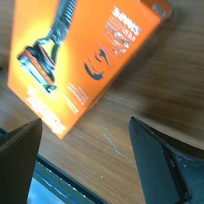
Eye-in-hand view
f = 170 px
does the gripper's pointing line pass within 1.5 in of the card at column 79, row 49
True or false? False
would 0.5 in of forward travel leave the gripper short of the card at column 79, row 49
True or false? True
